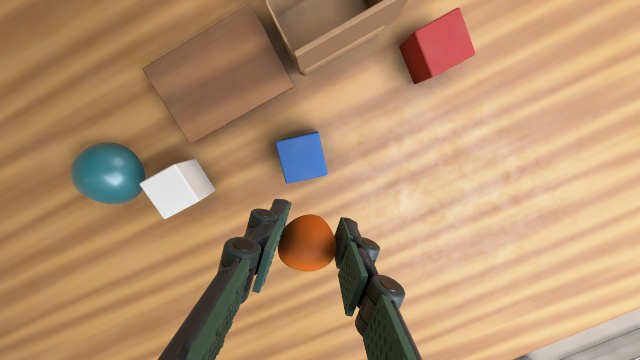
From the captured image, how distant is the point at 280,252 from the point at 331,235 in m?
0.035

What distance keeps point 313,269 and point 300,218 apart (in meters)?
0.035

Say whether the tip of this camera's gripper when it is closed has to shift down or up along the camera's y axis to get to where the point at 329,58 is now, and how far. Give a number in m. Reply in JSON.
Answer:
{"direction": "up", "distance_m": 0.200}

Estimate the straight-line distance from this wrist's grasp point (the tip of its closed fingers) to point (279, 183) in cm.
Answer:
24.0

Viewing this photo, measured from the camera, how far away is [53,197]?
0.396 metres

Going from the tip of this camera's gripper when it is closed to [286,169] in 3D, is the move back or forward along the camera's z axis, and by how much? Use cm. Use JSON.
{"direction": "forward", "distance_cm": 16.4}

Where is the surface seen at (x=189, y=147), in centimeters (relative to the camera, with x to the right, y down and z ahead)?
(-20.5, -5.1, 38.1)

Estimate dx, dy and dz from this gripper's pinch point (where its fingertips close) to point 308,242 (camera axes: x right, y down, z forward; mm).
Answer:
(-1, 1, -15)

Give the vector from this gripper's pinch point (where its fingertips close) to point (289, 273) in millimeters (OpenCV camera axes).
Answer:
(-48, 128, 266)

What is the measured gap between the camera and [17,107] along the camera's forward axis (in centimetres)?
36.5

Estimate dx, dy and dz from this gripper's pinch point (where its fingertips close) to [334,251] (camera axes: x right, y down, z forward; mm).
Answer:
(16, 10, -2)

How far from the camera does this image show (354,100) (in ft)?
1.211

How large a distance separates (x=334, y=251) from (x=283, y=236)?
36 mm

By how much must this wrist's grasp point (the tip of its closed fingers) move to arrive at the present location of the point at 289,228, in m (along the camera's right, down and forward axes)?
(-0.015, -0.006, -0.003)

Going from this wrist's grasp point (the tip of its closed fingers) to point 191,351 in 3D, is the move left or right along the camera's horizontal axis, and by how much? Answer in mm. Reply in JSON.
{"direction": "left", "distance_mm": 25}

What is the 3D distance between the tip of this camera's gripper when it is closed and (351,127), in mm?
249

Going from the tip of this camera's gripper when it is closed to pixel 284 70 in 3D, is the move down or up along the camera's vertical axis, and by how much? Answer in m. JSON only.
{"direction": "up", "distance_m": 0.194}

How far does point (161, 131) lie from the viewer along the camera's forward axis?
0.376m

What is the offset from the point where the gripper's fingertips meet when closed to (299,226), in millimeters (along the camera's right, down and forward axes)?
(-8, -8, -6)

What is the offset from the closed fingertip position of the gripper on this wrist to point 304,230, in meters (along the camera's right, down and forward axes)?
(-0.004, -0.006, -0.010)
